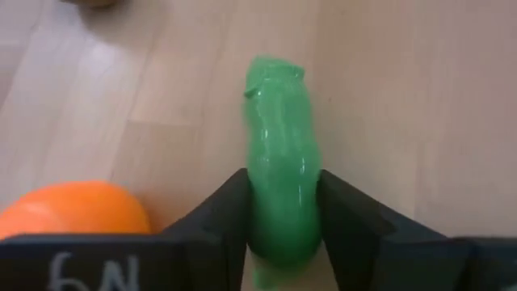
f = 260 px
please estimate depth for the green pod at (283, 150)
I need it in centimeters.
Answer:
The green pod at (283, 150) sits about 9.5 cm away.
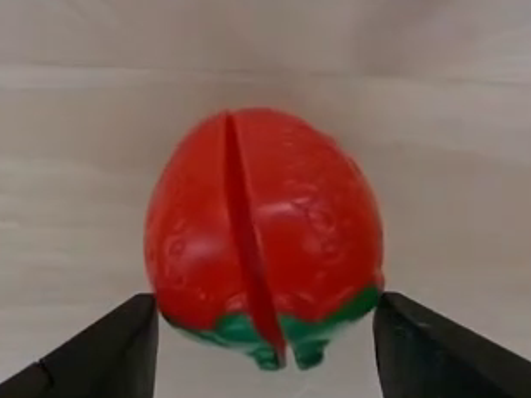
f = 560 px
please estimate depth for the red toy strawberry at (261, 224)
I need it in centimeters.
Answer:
The red toy strawberry at (261, 224) sits about 8.7 cm away.
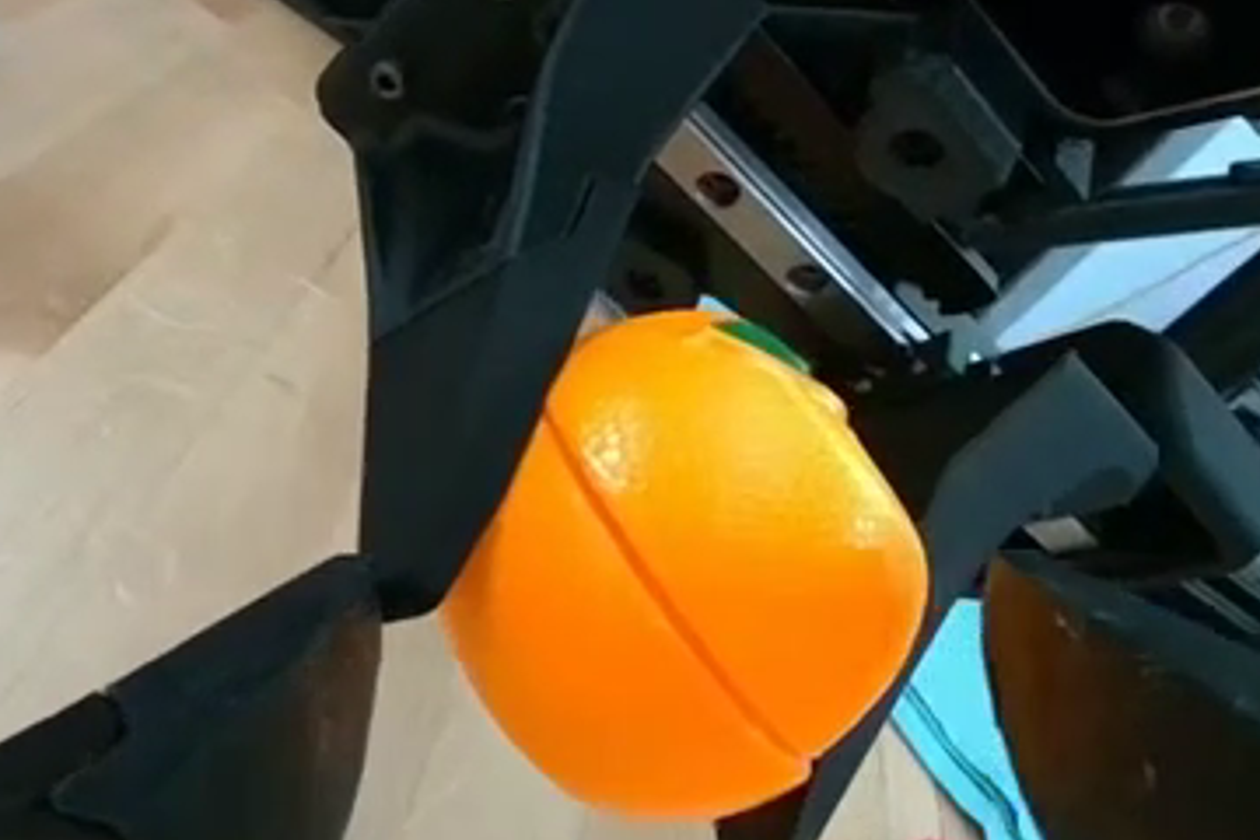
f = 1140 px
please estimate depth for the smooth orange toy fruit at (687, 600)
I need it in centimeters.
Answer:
The smooth orange toy fruit at (687, 600) sits about 11.1 cm away.
